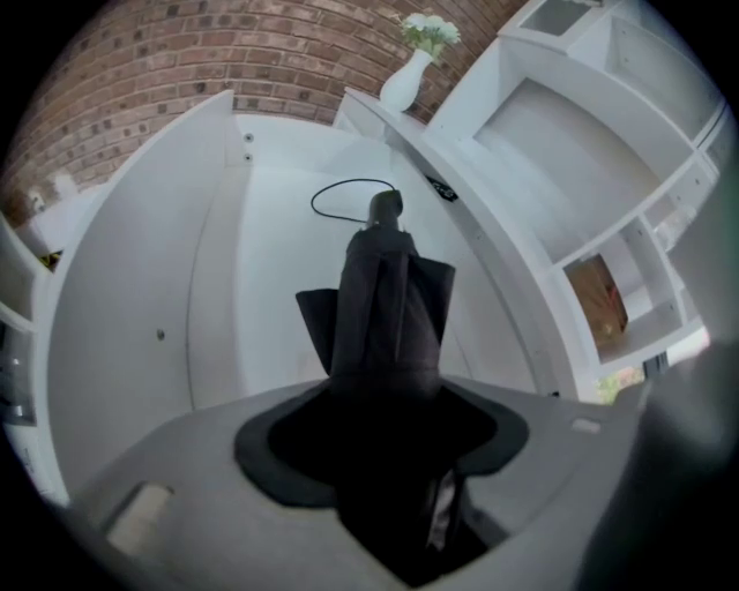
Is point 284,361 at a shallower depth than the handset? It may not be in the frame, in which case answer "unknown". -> unknown
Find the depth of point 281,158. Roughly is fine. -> 21cm
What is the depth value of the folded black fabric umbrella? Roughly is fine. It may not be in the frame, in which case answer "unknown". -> 9cm
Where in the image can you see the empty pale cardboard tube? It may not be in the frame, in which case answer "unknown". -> unknown
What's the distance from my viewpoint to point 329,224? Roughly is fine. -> 21cm
